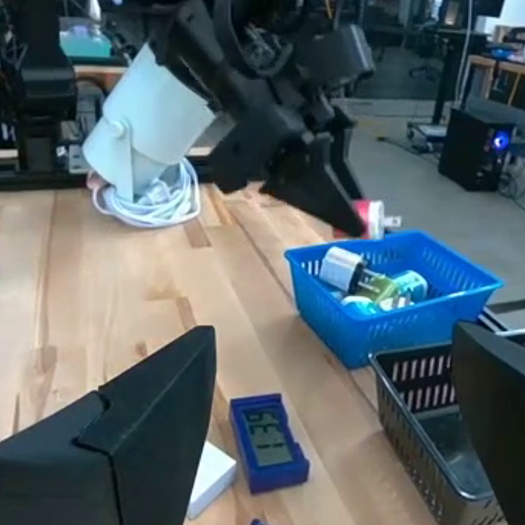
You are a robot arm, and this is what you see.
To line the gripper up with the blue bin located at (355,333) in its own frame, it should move 3.1cm to the right and 11.6cm down.
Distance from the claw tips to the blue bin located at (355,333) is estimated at 25.9cm.
